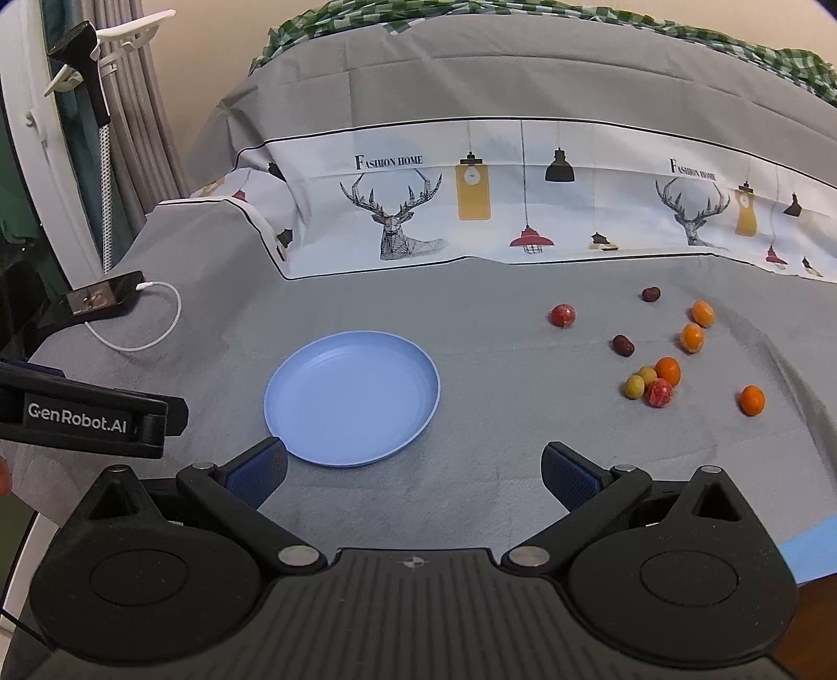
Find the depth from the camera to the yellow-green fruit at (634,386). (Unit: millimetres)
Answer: About 400 millimetres.
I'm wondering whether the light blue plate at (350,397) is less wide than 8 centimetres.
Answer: No.
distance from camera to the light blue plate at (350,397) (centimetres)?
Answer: Close to 44.5 centimetres.
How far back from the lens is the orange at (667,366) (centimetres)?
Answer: Depth: 40.1 centimetres.
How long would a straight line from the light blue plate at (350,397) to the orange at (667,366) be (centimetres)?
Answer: roughly 38.1 centimetres
